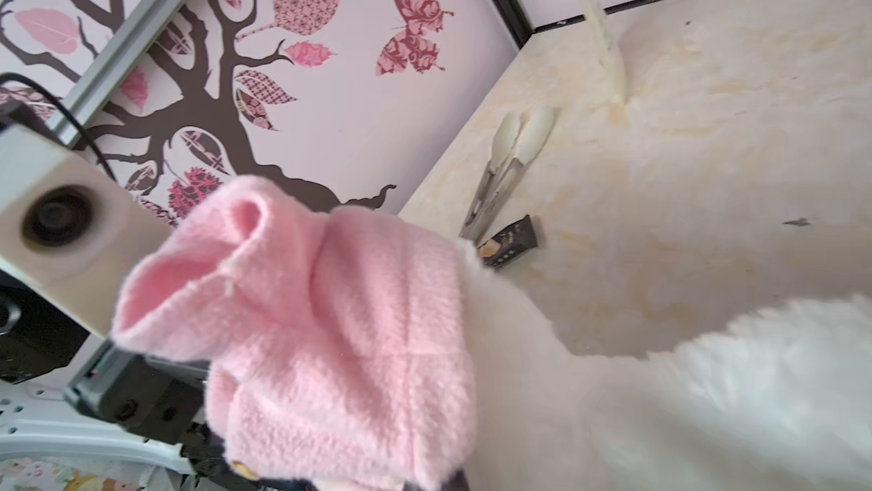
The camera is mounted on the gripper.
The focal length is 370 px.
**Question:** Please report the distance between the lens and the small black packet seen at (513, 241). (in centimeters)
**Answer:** ~42.3cm

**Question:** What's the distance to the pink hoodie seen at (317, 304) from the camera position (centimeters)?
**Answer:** ~9.2cm

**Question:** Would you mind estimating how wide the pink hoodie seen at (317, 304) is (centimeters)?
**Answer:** ~8.1cm

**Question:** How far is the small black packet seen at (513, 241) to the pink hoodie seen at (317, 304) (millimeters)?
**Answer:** ~354mm

